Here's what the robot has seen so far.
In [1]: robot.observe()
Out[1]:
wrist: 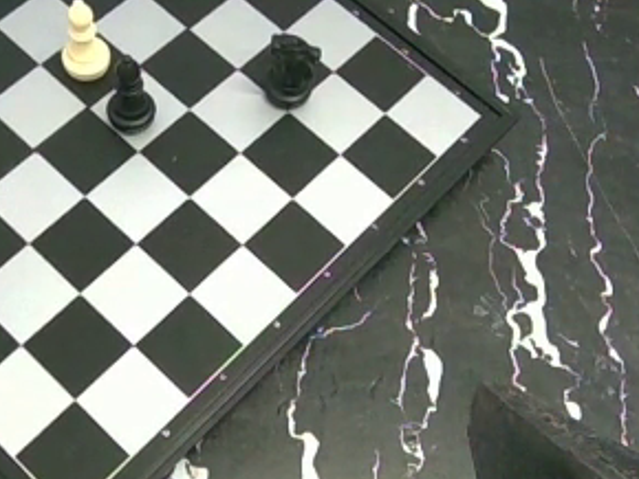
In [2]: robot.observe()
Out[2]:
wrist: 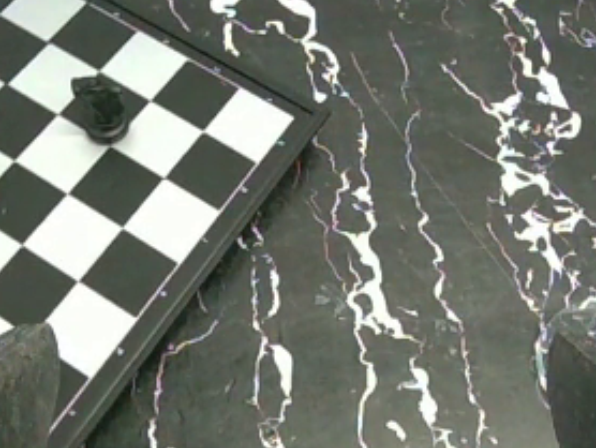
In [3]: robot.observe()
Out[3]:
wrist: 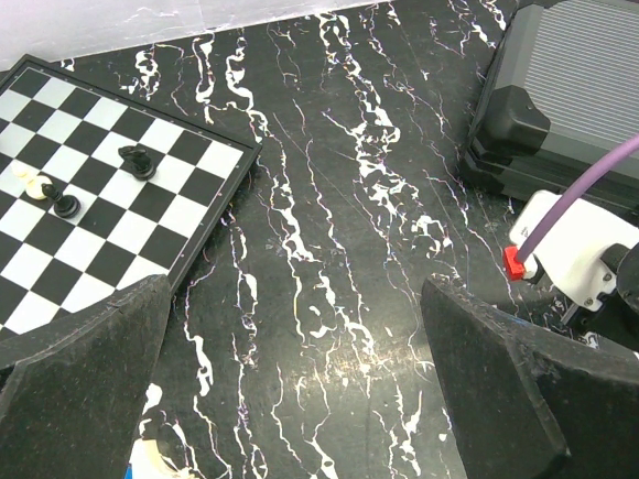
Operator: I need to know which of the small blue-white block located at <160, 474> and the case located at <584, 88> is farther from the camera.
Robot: the case
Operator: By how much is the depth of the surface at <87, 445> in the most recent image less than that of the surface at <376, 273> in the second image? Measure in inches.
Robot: 14.1 inches
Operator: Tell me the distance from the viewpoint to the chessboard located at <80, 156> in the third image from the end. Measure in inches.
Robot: 16.4 inches
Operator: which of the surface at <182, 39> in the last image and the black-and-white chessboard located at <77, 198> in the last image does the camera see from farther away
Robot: the surface at <182, 39> in the last image
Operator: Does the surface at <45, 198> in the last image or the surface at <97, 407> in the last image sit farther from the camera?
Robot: the surface at <45, 198> in the last image
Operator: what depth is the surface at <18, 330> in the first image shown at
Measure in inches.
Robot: 14.8 inches
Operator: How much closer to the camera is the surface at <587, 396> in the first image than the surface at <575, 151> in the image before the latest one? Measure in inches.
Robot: 2.5 inches
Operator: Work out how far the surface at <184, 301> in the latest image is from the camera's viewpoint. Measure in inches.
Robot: 15.8 inches
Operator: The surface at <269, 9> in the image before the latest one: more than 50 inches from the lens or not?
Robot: no
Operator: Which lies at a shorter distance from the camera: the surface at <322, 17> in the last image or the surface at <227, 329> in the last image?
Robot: the surface at <227, 329> in the last image
